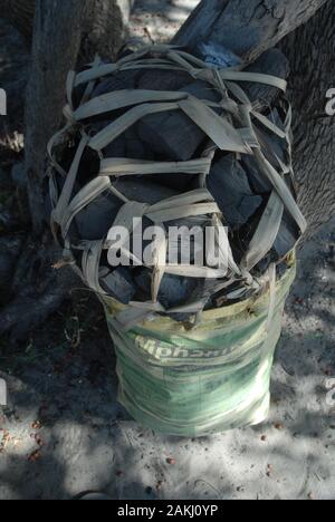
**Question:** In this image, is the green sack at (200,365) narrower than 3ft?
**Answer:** yes

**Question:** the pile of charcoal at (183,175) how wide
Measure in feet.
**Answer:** 1.6

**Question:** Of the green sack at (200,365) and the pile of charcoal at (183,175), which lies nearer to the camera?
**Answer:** pile of charcoal

